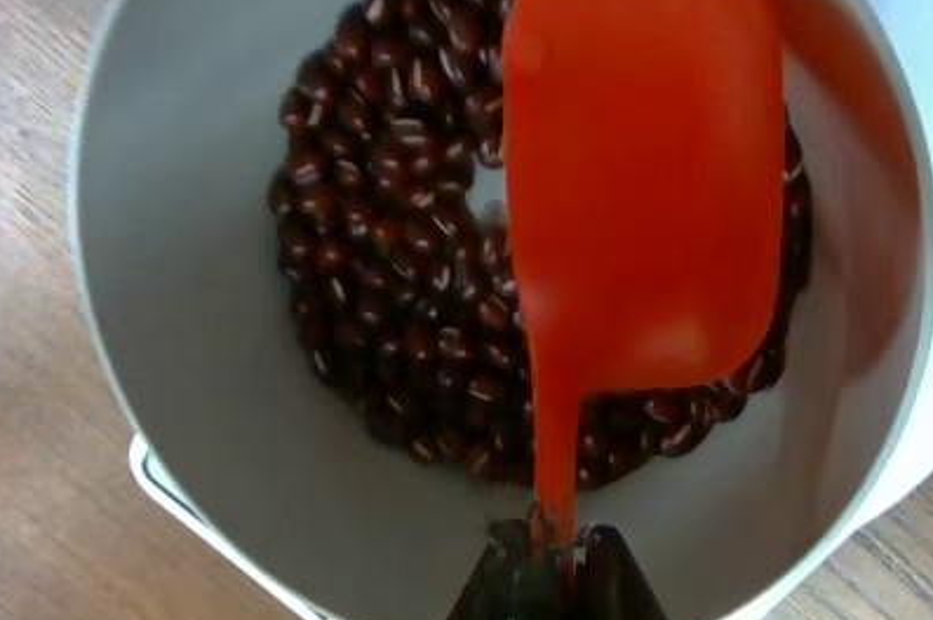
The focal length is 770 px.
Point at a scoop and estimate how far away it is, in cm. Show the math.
Location: (642, 38)
Endpoints: (510, 239), (778, 233)
Apparent span = √((778 − 510)² + (239 − 233)²) = 268 px
Actual span ≈ 3.3 cm
Depth = focal length × actual span / apparent span = 770 × 3.3 / 268 = 9.5 cm
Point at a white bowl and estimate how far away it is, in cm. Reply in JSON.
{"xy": [351, 522], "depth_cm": 13.3}
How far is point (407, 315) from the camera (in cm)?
14.6
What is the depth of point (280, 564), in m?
0.122
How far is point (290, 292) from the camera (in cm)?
14.9
